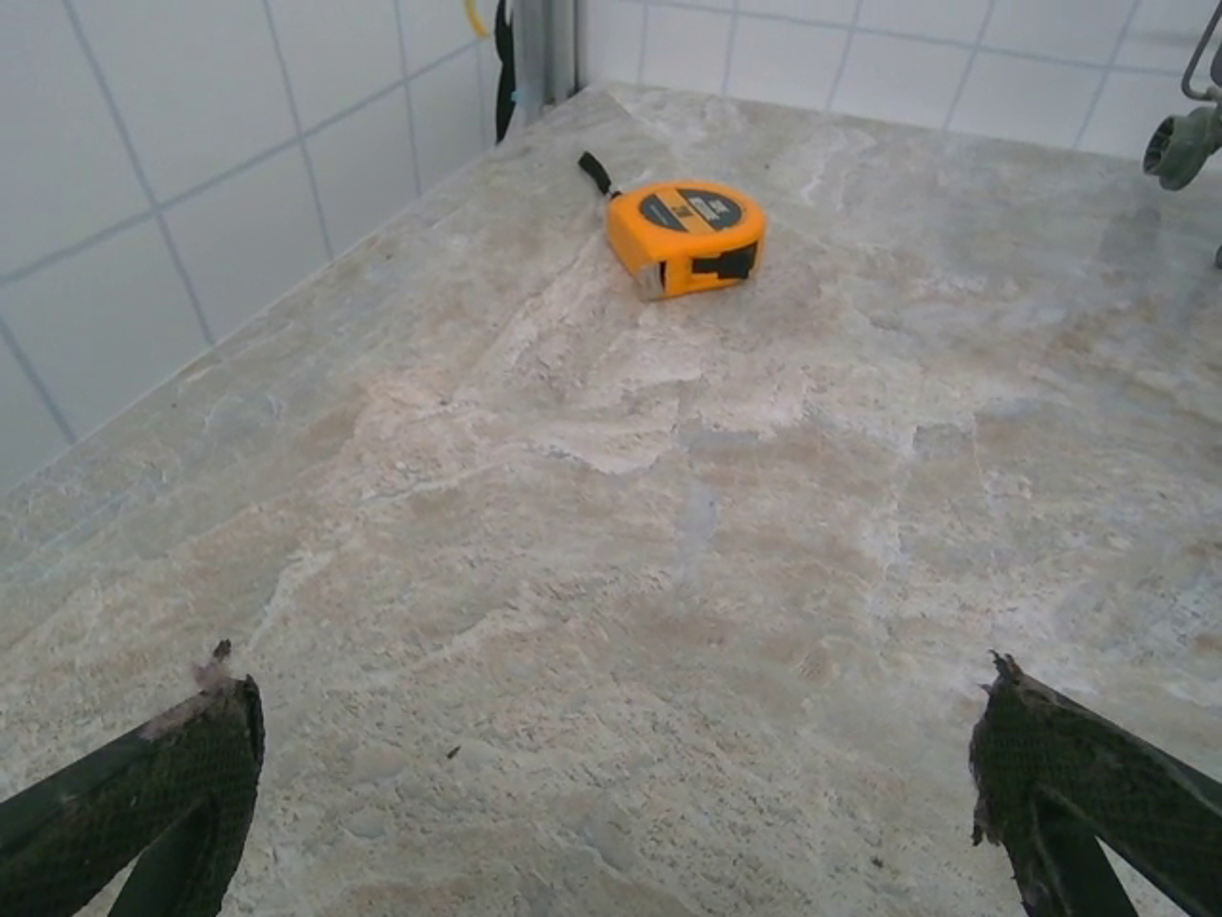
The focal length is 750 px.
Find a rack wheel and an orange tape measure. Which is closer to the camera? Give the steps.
Rack wheel: pixel (1184, 144), depth ≈ 33.7 cm
Orange tape measure: pixel (684, 234), depth ≈ 28.0 cm
Comparison: 28.0 < 33.7
Closer: orange tape measure
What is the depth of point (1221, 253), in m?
0.318
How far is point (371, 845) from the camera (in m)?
0.139
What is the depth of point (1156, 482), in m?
0.215
